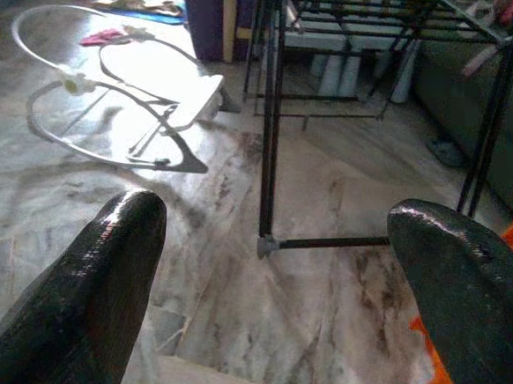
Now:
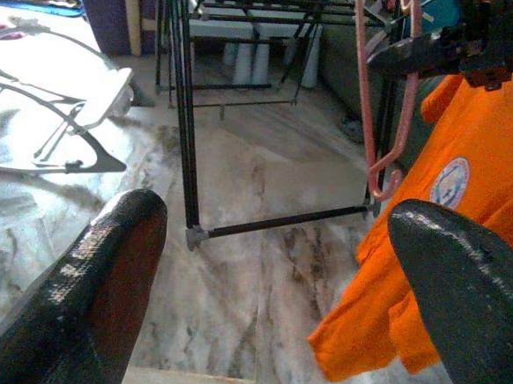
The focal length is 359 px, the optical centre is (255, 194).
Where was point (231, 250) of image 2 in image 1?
[300, 264]
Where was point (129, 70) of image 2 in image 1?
[220, 77]
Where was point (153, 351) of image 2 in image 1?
[214, 352]
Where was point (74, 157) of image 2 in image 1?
[163, 155]
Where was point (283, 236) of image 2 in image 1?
[355, 257]
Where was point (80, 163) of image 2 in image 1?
[168, 161]
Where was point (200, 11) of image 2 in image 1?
[297, 25]
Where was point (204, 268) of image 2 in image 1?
[271, 278]
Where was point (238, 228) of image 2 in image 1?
[309, 243]
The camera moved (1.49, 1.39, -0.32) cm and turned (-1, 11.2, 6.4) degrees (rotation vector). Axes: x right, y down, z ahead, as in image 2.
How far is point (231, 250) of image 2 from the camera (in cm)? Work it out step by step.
Match in image 1: (300, 264)
Lens distortion: small
Without the rotation = (300, 264) rotated by (1, -11.2, -6.4) degrees = (237, 256)
Shift in x = 237 - 231 = 6 px, too small to triangulate
Depth by eye ~ 98.4 cm
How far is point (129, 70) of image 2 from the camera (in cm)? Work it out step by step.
Match in image 1: (220, 77)
Lens distortion: small
Without the rotation = (220, 77) rotated by (1, -11.2, -6.4) degrees = (132, 74)
Shift in y = 74 - 70 = 4 px, too small to triangulate
Depth by eye ~ 118.5 cm
